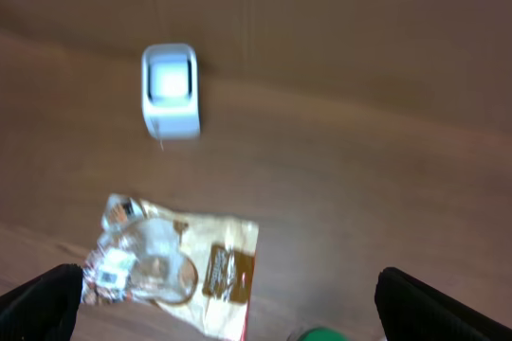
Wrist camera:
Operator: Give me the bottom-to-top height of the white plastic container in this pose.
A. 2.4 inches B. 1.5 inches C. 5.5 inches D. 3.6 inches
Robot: D
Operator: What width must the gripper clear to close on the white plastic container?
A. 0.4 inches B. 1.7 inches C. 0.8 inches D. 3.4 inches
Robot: D
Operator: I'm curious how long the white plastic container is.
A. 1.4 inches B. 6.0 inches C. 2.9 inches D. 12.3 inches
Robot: B
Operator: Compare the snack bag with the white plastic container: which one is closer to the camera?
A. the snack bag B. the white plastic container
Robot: A
